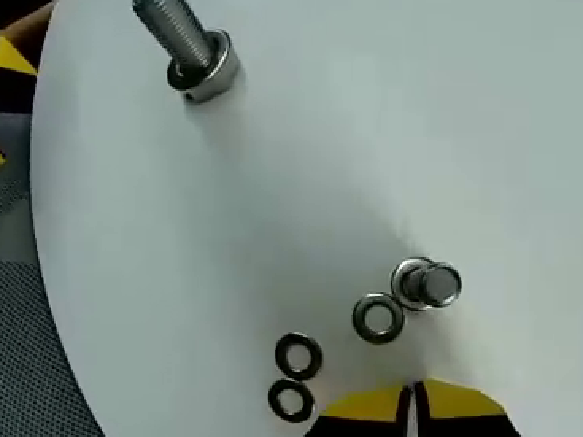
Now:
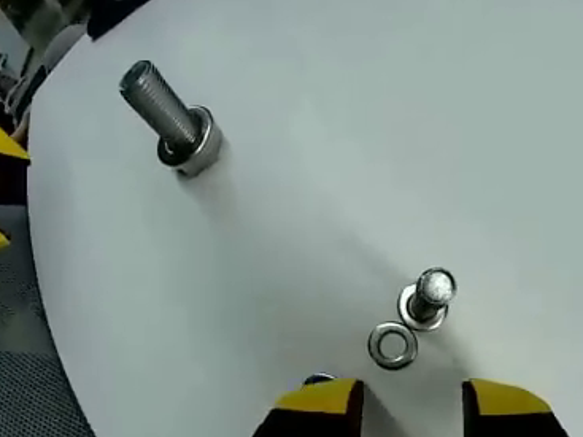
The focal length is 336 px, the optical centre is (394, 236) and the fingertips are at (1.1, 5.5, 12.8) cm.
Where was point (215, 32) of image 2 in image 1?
out of view
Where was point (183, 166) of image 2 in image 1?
[192, 90]
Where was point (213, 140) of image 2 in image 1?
[228, 68]
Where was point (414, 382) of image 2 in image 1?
[393, 359]
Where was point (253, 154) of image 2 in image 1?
[269, 90]
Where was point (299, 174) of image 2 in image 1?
[313, 118]
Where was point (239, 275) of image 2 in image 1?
[233, 217]
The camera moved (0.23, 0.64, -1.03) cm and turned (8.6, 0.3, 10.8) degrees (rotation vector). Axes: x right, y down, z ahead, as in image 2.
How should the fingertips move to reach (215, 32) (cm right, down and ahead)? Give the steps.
Match in image 1: out of view, so can't triangulate
Depth ≈ 19.3 cm
Right of the camera ≈ -13.7 cm
Down from the camera ≈ -15.5 cm
From the fingertips = (right, down, depth) − fingertips = (-13.7, -15.5, 19.3) − (1.1, 5.5, 12.8) = (-14.8, -21.0, 6.5) cm
Is that point where the fingertips would close? no
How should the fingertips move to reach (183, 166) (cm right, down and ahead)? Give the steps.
Match in image 1: (192, 90)
Lens distortion: too large to triangulate
Depth ≈ 14.3 cm
Right of the camera ≈ -10.7 cm
Down from the camera ≈ -3.6 cm
From the fingertips = (right, down, depth) − fingertips = (-10.7, -3.6, 14.3) − (1.1, 5.5, 12.8) = (-11.8, -9.1, 1.5) cm
Is that point where the fingertips would close? no
